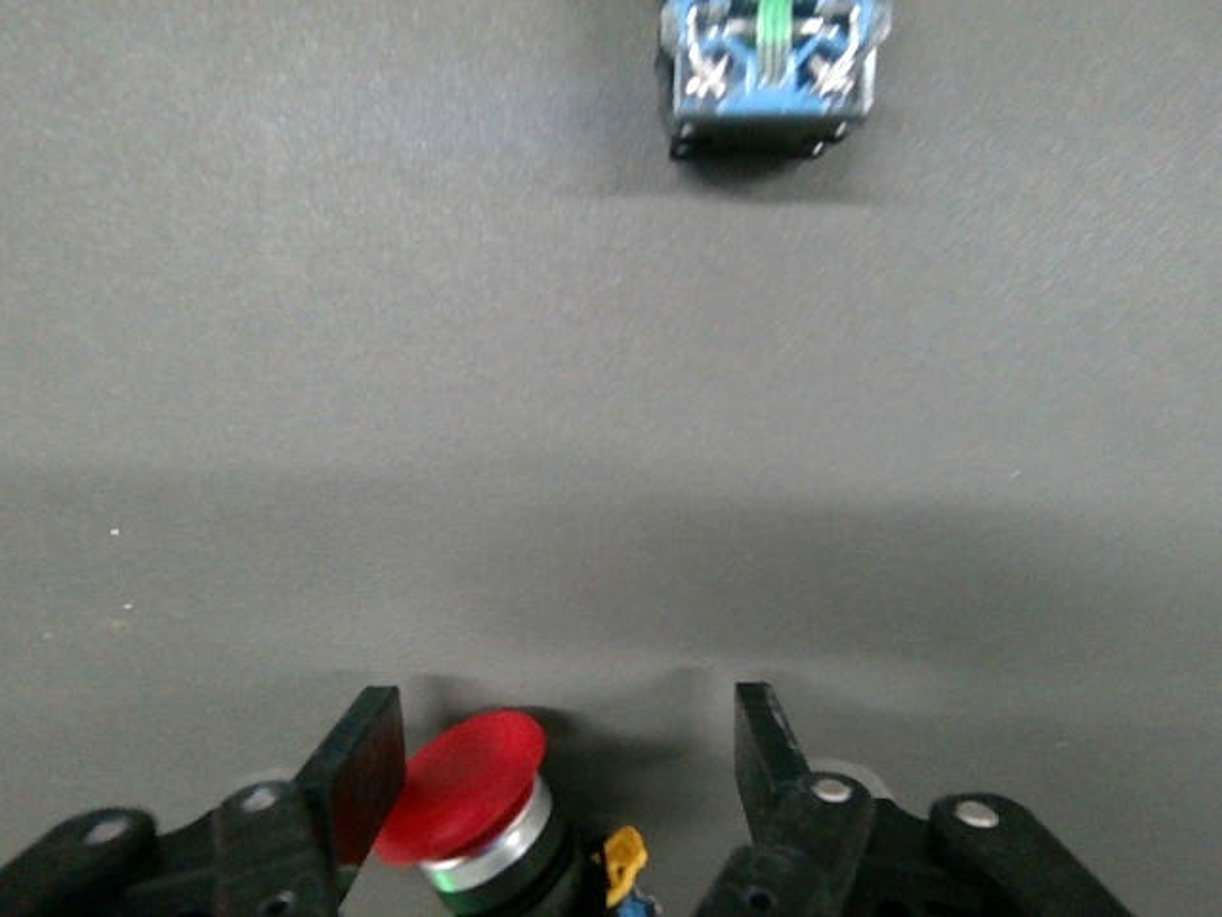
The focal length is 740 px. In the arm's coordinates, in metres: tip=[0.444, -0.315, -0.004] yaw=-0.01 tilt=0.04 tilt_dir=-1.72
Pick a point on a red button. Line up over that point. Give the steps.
Red button: pixel (463, 788)
Going straight down, the gripper lands at: (571, 736)
Error right in the picture ≈ -0.019 m
Error up in the picture ≈ 0.004 m
Picture right, in the arm's axes = (cos(yaw), sin(yaw)) = (cos(-0.01), sin(-0.01)) = (1.000, -0.010)
Picture up, in the arm's axes = (-sin(yaw), cos(yaw)) = (0.010, 1.000)
Move = error right × picture right + error up × picture up = -0.019 × (1.000, -0.010) + 0.004 × (0.010, 1.000) = (-0.019, 0.004) m
Target = tip + move = (0.444, -0.315) + (-0.019, 0.004) = (0.425, -0.311) m
Distance to move = √((-0.019)² + 0.004²) = 0.019 m
Already lined up (within 0.02 m)? 0.019 < 0.02, so yes
